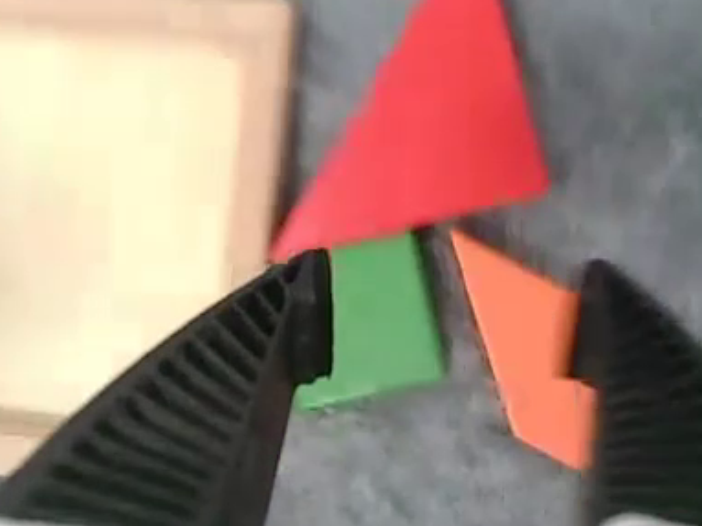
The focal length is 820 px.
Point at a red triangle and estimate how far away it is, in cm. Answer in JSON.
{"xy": [431, 120], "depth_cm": 19.6}
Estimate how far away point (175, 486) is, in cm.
8.0
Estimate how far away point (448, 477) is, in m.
0.193
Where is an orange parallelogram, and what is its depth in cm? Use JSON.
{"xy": [534, 349], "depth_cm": 18.5}
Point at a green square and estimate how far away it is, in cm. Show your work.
Position in the image: (372, 321)
Opposite edges: (346, 247), (375, 394)
Size in the image = √((375 - 346)² + (394 - 247)²) = 150 px
True size ≈ 3.4 cm
Depth = focal length · true size / size in the image = 820 · 3.4 / 150 = 18.6 cm
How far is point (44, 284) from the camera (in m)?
0.207
